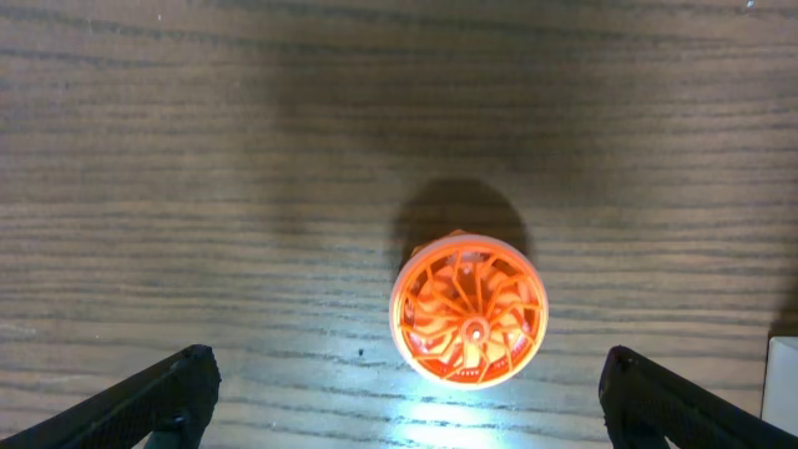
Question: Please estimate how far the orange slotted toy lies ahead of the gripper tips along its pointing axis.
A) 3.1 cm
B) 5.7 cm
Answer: A

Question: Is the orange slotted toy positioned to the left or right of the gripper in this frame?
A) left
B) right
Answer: B

